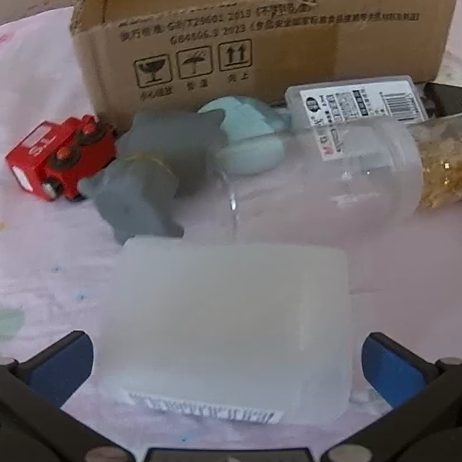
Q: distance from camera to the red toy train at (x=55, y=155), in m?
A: Estimated at 0.20 m.
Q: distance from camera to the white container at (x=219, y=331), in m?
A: Estimated at 0.13 m.
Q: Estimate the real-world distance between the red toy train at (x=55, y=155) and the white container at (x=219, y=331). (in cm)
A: That's roughly 13 cm.
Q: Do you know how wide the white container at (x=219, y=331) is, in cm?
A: Best guess: 8 cm.
